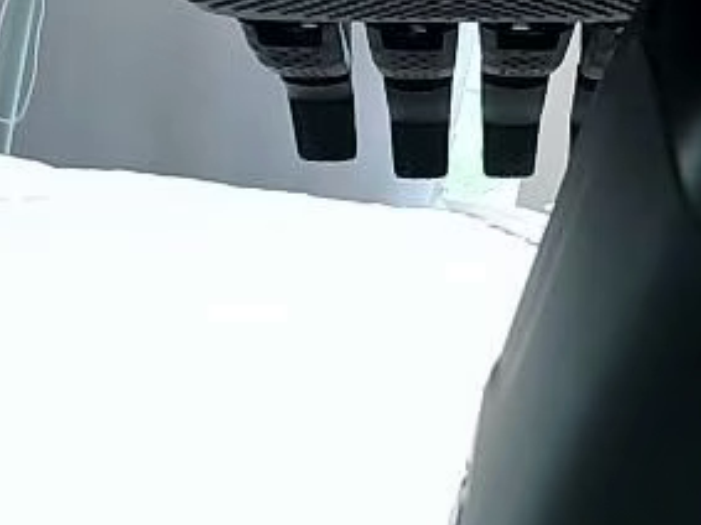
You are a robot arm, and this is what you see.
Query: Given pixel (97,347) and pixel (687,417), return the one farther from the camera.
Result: Pixel (97,347)
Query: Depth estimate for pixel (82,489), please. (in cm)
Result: Around 40.9 centimeters
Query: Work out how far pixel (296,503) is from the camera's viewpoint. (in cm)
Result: Around 42.3 centimeters
